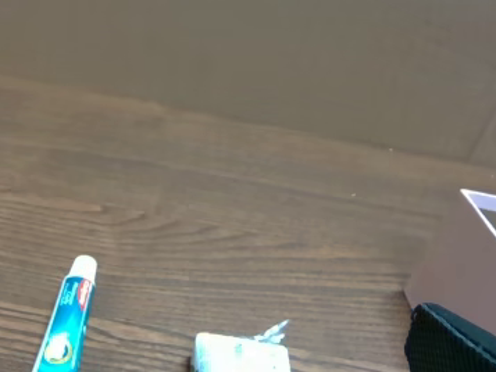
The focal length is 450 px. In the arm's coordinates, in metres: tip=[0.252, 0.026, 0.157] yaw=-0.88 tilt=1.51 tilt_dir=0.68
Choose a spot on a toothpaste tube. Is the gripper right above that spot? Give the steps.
Toothpaste tube: pixel (57, 358)
Where the gripper would land: below the image
Gap right in the image ≈ -0.044 m
Gap up in the image ≈ 0.096 m
Image right, in the arm's axes = (cos(yaw), sin(yaw)) = (cos(-0.88), sin(-0.88)) = (0.637, -0.771)
Image up, in the arm's axes = (-sin(yaw), cos(yaw)) = (0.771, 0.637)
Move = gap right · image right + gap up · image up = -0.044 · (0.637, -0.771) + 0.096 · (0.771, 0.637) = (0.046, 0.095) m
New position = tip + move = (0.252, 0.026) + (0.046, 0.095) = (0.298, 0.121) m
Distance to move = √(0.046² + 0.095²) = 0.106 m
Lined up (within 0.02 m)? 0.106 ≥ 0.02, so no
